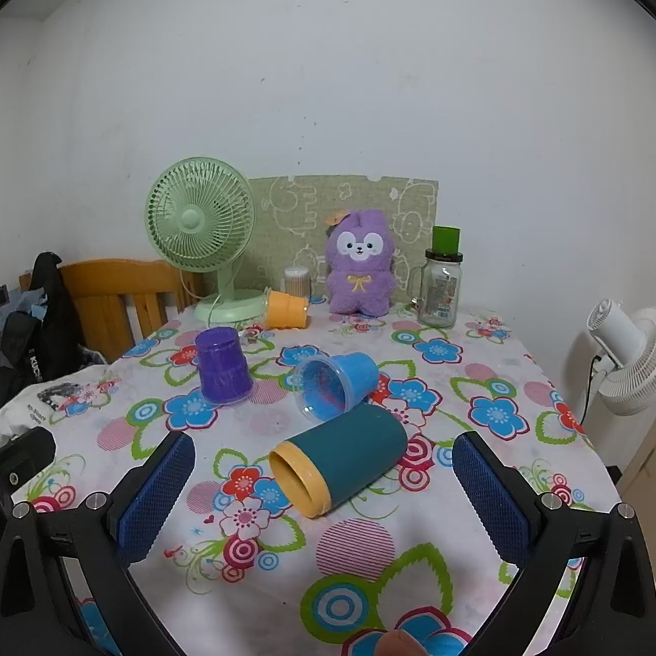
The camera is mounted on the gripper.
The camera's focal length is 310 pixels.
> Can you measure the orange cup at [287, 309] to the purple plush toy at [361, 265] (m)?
0.167 metres.
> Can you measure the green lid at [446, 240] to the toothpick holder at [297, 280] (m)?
0.321 metres.
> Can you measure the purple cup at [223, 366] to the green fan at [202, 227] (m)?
0.280 metres.
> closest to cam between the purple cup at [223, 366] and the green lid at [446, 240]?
The purple cup.
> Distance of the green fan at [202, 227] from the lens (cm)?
47.7 centimetres.
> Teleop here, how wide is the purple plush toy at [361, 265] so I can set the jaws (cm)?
12.8 centimetres.
